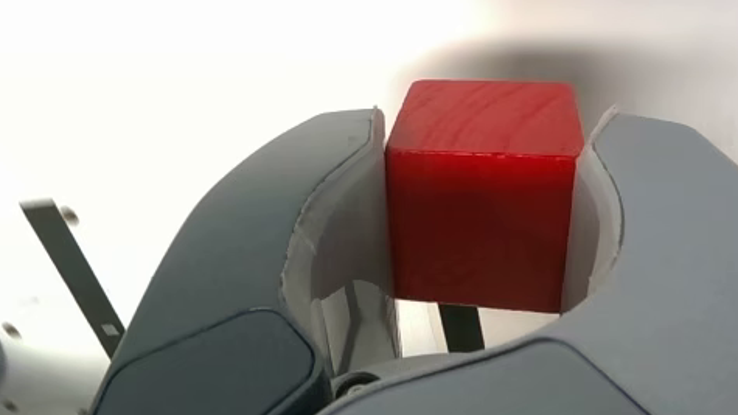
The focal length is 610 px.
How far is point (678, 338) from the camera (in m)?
0.062
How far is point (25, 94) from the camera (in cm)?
26.1
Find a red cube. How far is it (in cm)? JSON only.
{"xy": [480, 151], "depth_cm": 11.4}
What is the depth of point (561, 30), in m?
0.215
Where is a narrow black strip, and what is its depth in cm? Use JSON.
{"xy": [41, 213], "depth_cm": 29.3}
